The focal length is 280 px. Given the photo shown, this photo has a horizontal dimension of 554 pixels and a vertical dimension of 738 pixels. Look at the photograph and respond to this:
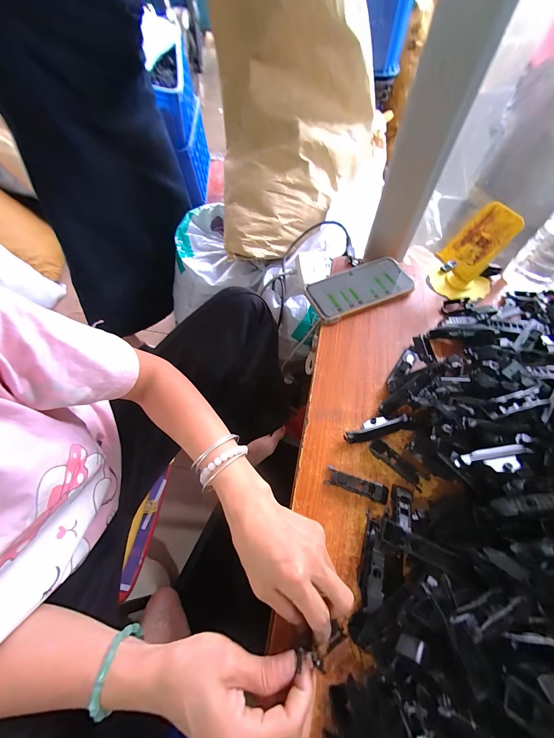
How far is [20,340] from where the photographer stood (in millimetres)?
200

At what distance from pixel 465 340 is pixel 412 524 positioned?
25.4cm

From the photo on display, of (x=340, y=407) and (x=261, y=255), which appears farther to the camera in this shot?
(x=261, y=255)

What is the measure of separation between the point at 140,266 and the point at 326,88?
2.627 ft

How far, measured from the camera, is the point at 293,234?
24.85 inches

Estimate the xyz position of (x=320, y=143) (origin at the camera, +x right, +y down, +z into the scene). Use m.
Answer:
(0.092, -0.475, 0.581)

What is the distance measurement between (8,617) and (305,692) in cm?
24.6

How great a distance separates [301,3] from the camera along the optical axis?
16.89 inches

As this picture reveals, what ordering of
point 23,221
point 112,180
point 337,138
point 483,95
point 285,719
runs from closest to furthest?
point 285,719
point 483,95
point 337,138
point 112,180
point 23,221

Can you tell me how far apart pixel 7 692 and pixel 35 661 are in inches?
0.94

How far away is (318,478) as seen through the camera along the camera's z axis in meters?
0.311

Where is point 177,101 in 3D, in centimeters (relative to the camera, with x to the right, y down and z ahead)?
(-44.3, -118.8, 122.5)

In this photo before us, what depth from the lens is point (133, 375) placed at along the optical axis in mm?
289

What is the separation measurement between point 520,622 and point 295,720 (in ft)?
0.571

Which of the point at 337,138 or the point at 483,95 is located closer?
the point at 483,95

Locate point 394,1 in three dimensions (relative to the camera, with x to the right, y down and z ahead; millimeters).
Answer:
(383, -1196, 895)

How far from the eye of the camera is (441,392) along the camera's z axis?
31.1cm

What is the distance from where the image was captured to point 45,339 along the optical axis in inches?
8.59

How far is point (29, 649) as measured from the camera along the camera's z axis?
9.12 inches

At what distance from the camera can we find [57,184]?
0.806 metres

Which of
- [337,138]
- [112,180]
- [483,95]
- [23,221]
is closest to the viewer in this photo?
[483,95]

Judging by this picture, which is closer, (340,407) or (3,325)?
(3,325)

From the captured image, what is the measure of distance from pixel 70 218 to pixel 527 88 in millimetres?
1121
